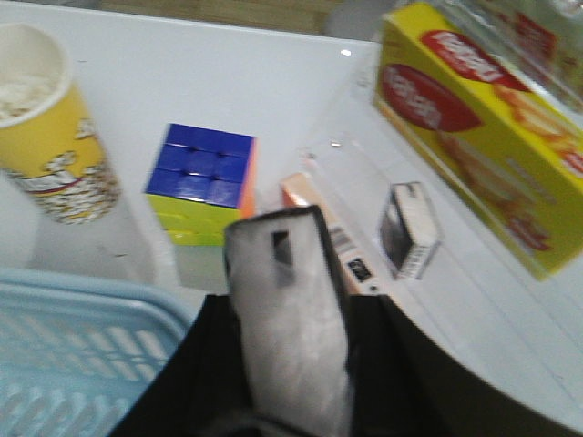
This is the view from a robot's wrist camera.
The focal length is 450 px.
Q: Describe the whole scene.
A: A dark gripper with a pale grey tip reaches over a white tabletop holding a yellow and white cup, a colourful puzzle cube, a couple of small items and a yellow and red box. A light blue plastic container sits at the lower left. The picture is somewhat blurry.
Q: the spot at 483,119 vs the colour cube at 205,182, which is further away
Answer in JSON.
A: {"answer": "colour cube"}
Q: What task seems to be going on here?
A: The gripper seems to be picking up or sorting small objects on a table, though it isn't clear which one it is after.
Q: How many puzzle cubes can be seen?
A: There is one puzzle cube.
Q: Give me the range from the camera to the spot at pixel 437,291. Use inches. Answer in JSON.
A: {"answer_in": 18.5}
